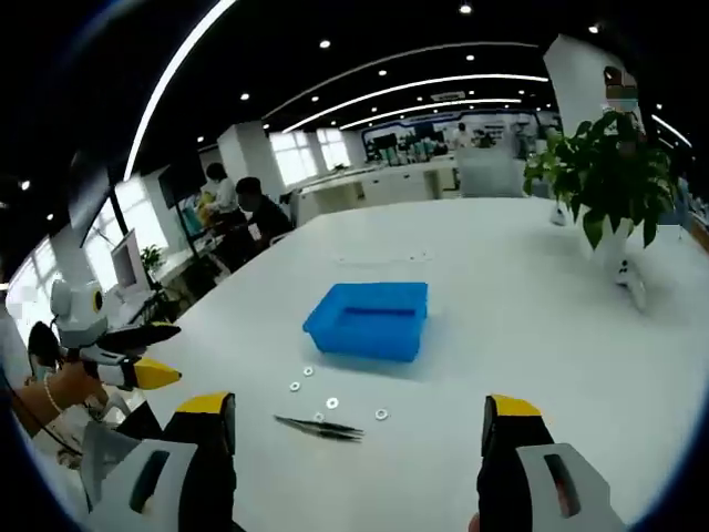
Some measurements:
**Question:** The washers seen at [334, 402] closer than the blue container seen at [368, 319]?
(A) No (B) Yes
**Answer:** B

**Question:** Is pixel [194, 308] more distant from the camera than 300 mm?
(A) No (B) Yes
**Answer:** B

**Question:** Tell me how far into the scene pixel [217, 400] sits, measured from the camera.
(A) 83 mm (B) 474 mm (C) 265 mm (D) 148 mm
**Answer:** A

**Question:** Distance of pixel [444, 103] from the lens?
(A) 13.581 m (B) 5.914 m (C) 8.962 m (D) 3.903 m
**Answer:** D

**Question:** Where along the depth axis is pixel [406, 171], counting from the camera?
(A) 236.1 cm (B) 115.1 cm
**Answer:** A

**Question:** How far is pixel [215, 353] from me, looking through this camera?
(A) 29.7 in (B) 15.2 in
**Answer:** B

